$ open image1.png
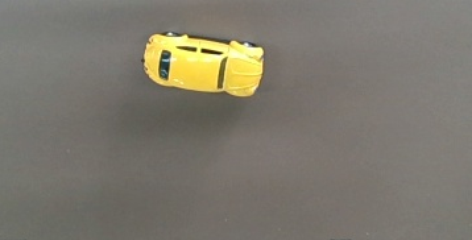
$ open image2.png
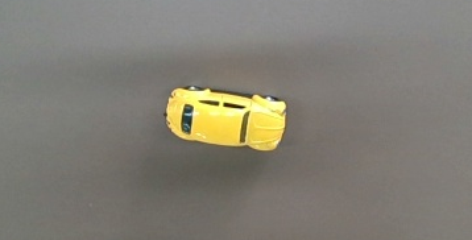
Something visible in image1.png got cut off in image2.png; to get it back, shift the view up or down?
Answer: down
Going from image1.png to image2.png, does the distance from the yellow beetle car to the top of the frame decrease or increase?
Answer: increase
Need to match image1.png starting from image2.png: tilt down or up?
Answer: down
